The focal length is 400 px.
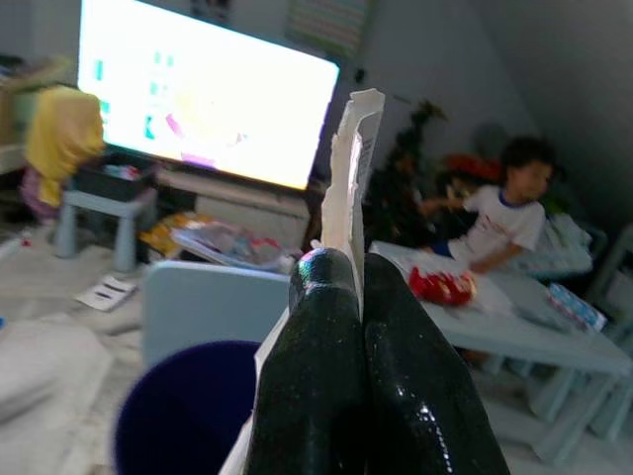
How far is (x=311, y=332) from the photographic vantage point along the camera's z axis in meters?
0.06

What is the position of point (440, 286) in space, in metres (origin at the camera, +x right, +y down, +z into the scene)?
(0.329, 0.141, 1.086)

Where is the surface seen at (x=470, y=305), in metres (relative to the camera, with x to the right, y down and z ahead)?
(0.440, 0.206, 1.167)

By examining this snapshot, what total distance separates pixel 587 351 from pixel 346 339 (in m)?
1.33

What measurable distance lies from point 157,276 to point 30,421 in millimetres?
684

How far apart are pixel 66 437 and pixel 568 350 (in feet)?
4.23

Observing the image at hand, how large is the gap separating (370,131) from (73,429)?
3.842 ft

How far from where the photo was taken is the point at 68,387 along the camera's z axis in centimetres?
106.7

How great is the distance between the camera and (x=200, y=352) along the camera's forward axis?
0.54m

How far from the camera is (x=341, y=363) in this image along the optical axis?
60 mm

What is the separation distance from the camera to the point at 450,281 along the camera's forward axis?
1.10m

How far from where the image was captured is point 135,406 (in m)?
0.45

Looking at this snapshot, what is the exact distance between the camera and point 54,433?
0.95 m

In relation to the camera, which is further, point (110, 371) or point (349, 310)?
point (110, 371)

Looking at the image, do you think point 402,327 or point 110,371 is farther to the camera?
point 110,371

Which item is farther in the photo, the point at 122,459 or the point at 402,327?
the point at 122,459

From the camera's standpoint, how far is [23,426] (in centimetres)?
95.3

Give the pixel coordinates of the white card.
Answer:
(350, 168)
